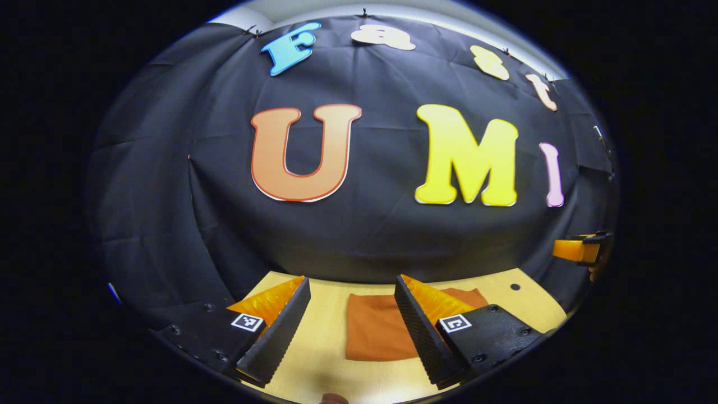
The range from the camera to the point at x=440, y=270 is 0.520 meters.
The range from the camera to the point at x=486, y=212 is 0.428 meters.
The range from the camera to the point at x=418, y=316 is 0.080 meters.
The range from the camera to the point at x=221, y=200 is 0.454 meters.
